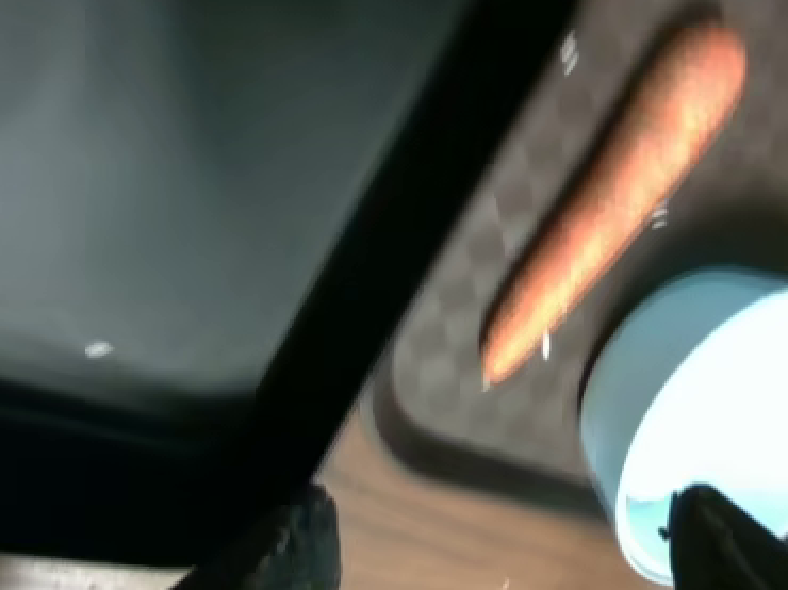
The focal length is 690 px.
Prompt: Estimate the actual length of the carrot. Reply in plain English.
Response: Looks like 129 millimetres.

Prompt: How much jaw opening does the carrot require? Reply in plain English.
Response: Approximately 24 millimetres.

